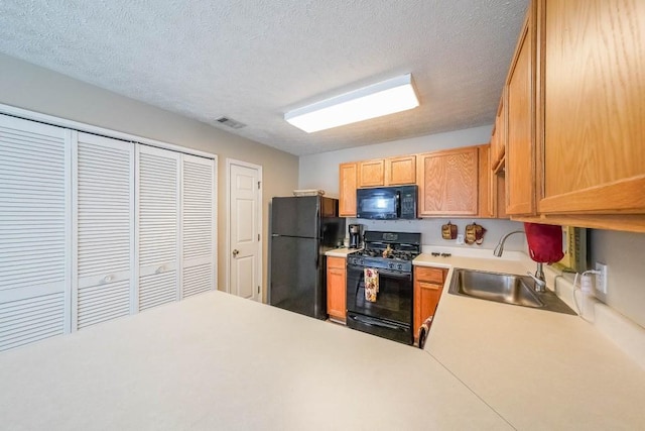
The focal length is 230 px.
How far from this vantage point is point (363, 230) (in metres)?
3.47

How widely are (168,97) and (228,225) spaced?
4.87 feet

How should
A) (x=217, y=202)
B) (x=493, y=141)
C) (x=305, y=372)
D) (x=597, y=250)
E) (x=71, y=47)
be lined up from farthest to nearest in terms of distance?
(x=217, y=202) > (x=493, y=141) > (x=71, y=47) > (x=597, y=250) > (x=305, y=372)

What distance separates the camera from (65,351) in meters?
0.80

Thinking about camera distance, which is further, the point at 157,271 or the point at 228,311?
the point at 157,271

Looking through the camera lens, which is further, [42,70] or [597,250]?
[42,70]

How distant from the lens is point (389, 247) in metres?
3.12

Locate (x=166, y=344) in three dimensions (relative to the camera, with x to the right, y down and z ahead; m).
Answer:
(-0.57, 0.47, 0.85)

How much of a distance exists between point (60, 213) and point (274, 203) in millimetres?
2066

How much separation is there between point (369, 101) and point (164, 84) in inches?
64.8

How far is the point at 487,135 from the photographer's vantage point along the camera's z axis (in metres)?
2.70

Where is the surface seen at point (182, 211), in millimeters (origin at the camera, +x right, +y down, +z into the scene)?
(-1477, -43, 2480)

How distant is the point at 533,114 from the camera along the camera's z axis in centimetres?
79

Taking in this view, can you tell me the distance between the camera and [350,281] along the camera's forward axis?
279 cm

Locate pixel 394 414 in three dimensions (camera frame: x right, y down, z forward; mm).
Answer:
(169, 466, 550)

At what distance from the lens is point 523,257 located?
2.42 m

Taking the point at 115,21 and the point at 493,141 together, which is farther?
the point at 493,141

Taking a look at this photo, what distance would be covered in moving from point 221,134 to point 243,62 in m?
1.43

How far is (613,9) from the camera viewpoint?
407 millimetres

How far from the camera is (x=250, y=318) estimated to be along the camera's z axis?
1078 mm

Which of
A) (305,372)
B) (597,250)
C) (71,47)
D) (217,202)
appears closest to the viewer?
(305,372)

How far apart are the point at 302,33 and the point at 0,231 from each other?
7.46 feet

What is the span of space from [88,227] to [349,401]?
7.70 feet
